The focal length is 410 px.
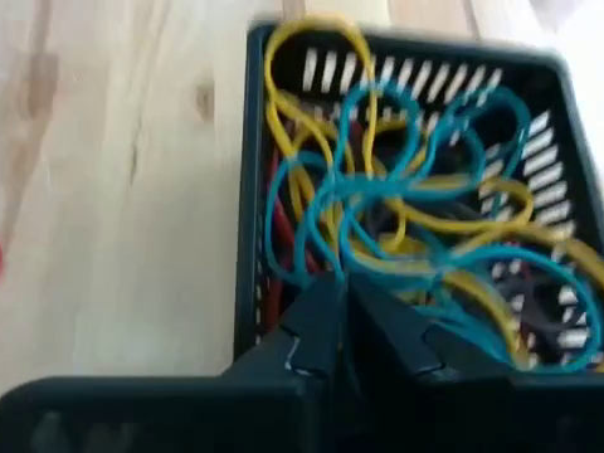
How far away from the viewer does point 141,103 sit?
17.5 centimetres

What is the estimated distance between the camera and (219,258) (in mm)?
159

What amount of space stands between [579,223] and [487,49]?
6.6 cm

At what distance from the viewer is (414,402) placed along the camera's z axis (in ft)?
0.21

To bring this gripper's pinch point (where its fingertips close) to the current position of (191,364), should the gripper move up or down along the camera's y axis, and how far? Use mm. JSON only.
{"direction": "down", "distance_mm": 30}

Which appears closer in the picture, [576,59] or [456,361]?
[456,361]

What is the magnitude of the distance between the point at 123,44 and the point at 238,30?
5.1 cm

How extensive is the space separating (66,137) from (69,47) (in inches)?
1.76

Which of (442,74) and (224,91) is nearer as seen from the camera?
(442,74)

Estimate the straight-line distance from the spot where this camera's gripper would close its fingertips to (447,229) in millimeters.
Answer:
41

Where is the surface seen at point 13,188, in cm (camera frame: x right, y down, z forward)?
(-10.8, -1.4, 15.6)

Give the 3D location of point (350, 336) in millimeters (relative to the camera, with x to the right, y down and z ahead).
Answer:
(12, 26, 98)

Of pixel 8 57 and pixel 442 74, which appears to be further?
pixel 8 57

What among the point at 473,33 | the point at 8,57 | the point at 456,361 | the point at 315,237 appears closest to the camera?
the point at 456,361

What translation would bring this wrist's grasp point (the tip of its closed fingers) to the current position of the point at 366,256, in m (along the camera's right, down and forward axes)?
(0.006, -0.009, 0.012)

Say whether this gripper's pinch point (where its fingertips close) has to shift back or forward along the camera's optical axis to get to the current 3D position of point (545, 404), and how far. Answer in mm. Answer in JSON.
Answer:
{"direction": "back", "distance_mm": 74}

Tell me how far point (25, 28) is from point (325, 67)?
0.14 metres

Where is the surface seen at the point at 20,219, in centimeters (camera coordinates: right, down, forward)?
(-10.3, -0.3, 15.3)

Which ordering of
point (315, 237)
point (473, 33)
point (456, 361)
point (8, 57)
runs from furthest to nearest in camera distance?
point (473, 33) → point (8, 57) → point (315, 237) → point (456, 361)

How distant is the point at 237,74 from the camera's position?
0.611 feet

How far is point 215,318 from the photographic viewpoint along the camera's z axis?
0.15m

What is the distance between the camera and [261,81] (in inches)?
4.78

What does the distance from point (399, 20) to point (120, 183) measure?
159mm

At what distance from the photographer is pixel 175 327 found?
0.488 ft

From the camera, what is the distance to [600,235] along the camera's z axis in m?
0.12

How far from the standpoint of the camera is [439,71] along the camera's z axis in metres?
0.14
